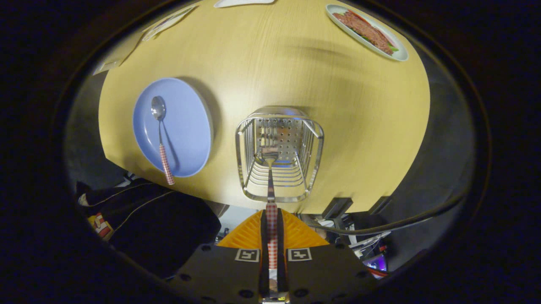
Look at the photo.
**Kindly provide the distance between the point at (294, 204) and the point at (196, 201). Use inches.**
Around 11.5 in

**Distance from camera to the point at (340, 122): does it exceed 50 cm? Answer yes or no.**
No

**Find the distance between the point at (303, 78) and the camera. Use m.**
Around 0.175 m

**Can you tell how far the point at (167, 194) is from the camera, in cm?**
Around 29.2 cm

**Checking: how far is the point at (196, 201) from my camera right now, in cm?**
Around 35.7 cm

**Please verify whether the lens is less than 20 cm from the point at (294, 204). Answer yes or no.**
No

